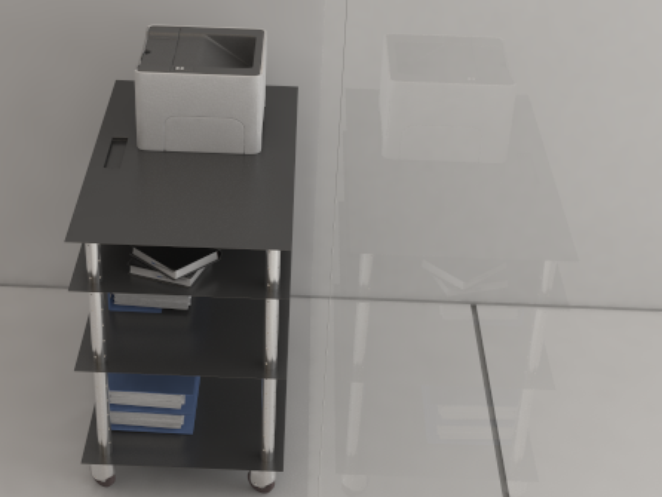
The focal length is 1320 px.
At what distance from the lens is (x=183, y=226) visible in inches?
132

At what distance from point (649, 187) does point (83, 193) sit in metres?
3.28

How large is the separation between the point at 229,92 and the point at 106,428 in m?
0.98

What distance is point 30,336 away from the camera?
4.37 m

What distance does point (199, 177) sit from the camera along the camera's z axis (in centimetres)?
358

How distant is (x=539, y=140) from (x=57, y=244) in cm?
427

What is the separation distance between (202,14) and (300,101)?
42 centimetres

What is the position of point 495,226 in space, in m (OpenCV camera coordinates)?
(0.06, -0.01, 0.47)

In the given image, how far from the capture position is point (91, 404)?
4071mm

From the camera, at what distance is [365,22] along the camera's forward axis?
4.85ft

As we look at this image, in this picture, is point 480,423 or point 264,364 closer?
point 480,423

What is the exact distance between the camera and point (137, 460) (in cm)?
365

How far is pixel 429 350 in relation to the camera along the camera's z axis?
26.4 inches

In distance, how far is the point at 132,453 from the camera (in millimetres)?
3675

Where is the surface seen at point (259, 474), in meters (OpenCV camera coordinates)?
(-0.20, 0.64, 3.70)

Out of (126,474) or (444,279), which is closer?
(444,279)

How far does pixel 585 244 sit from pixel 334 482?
1535 mm

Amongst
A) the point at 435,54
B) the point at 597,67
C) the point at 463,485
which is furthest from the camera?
the point at 435,54

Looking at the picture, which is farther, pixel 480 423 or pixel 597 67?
pixel 480 423

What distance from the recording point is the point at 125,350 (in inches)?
140

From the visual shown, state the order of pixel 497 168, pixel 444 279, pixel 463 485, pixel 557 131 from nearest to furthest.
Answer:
pixel 557 131 < pixel 497 168 < pixel 463 485 < pixel 444 279

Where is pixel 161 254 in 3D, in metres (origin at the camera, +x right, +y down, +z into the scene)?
(-0.44, 0.02, 3.38)

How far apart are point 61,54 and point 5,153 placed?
0.42 m
